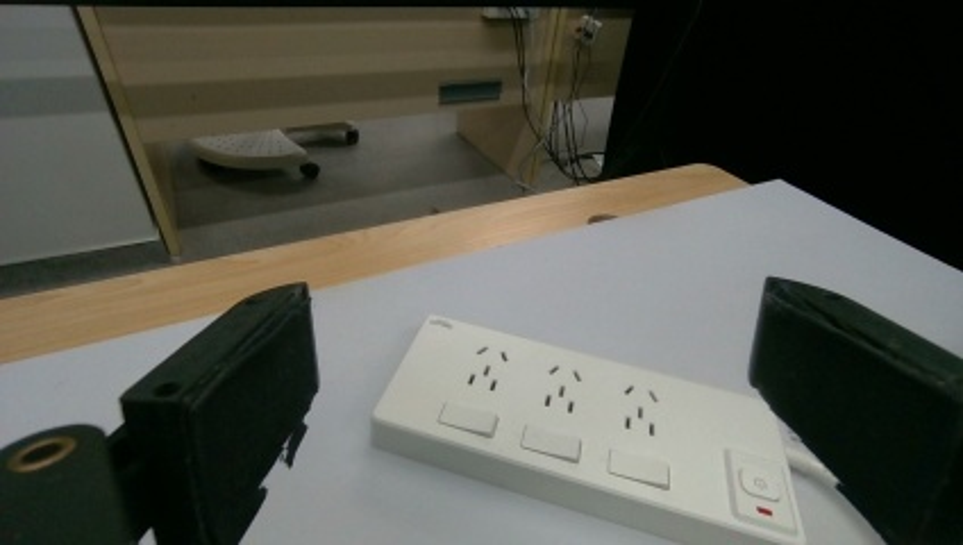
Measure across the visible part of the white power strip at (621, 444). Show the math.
Real span ≈ 21.1 cm
Edges: (388, 384), (790, 489)
Apparent span = √((790 - 388)² + (489 - 384)²) = 415 px
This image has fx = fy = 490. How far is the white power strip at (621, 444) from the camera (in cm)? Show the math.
Depth = focal length · real span / apparent span = 490 · 21.1 / 415 = 24.9 cm
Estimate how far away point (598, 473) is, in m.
0.239
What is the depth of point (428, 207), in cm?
168.3
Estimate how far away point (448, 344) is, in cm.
29.8
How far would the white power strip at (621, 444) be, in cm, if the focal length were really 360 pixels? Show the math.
Depth = focal length · real span / apparent span = 360 · 21.1 / 415 = 18.3 cm
